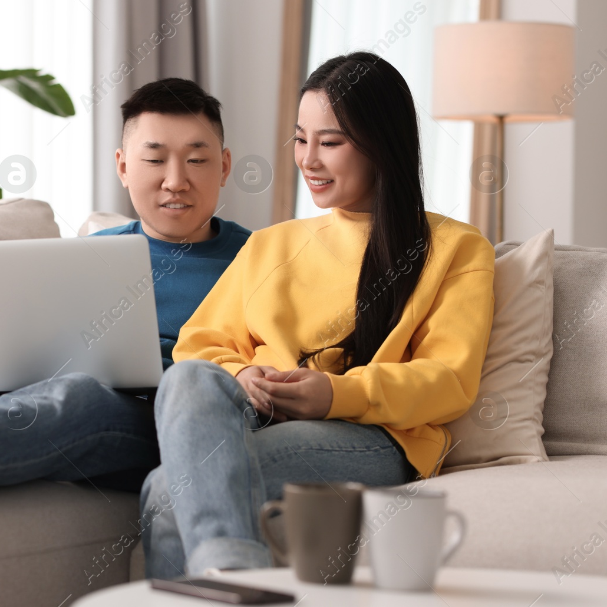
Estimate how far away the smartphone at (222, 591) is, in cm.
216.6
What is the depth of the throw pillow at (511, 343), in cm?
292.5
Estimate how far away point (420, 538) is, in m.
2.202
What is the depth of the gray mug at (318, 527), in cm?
222.0
